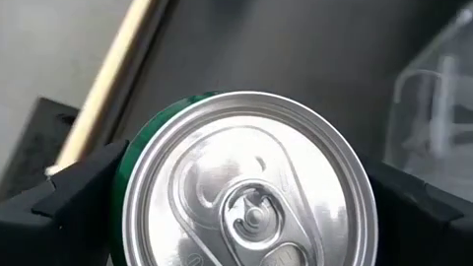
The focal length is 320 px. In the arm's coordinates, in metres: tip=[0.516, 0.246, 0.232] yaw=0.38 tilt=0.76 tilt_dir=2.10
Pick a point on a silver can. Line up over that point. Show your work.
Silver can: pixel (249, 204)
Spot straight below the gripper: (228, 158)
Offset right in the picture ≈ 0.006 m
Offset up in the picture ≈ -0.018 m
Picture right, in the arm's axes = (cos(yaw), sin(yaw)) = (cos(0.38), sin(0.38)) = (0.929, 0.371)
Picture up, in the arm's axes = (-sin(yaw), cos(yaw)) = (-0.371, 0.929)
Move = offset right × picture right + offset up × picture up = 0.006 × (0.929, 0.371) + (-0.018) × (-0.371, 0.929) = (0.012, -0.014) m
Goal = tip + move = (0.516, 0.246) + (0.012, -0.014) = (0.528, 0.232) m
Length of the move = √(0.012² + (-0.014)²) = 0.018 m
Already lined up (within 0.02 m)? 0.018 < 0.02, so yes
